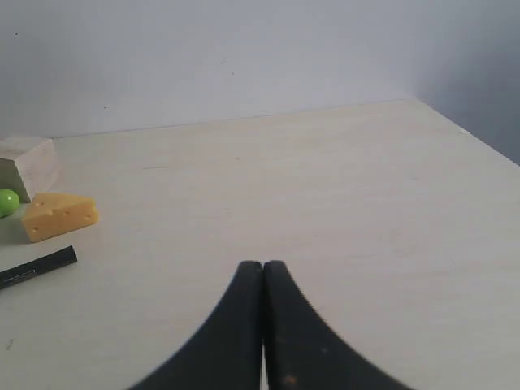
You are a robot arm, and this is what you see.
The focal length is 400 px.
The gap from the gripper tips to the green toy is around 45 cm.
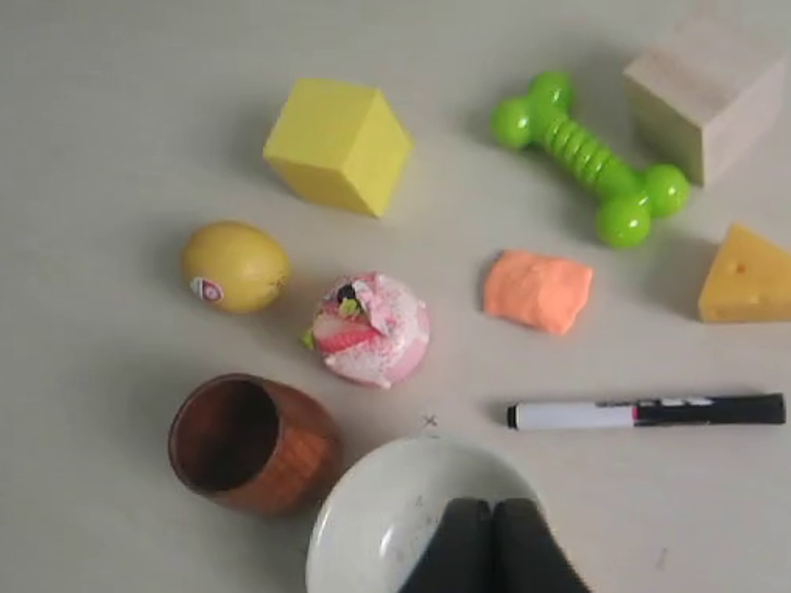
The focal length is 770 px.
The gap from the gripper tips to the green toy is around 35 cm.
